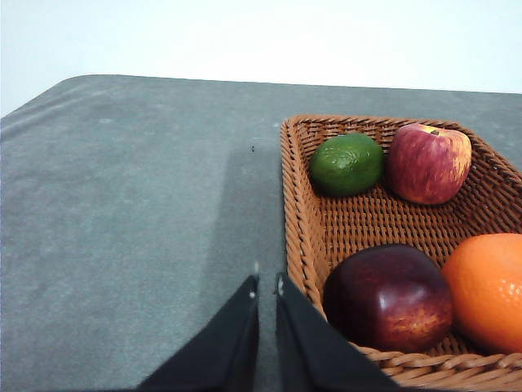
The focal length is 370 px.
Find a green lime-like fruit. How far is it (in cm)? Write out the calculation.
Pixel: (347, 163)
Opposite edges: (310, 177), (382, 153)
Apparent span = √((382 - 310)² + (177 - 153)²) = 76 px
True span ≈ 7.2 cm
Depth = focal length · true span / apparent span = 370 · 7.2 / 76 = 35.1 cm
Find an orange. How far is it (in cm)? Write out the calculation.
Pixel: (489, 289)
Opposite edges: (482, 235), (482, 345)
Apparent span = 345 - 235 = 110 px
True span ≈ 6.5 cm
Depth = focal length · true span / apparent span = 370 · 6.5 / 110 = 21.9 cm
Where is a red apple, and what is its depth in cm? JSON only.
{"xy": [428, 162], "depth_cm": 31.9}
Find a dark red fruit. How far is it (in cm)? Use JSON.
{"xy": [391, 296], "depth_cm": 18.8}
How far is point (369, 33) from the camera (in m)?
0.666
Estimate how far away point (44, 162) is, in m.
0.421
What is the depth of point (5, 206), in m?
0.347
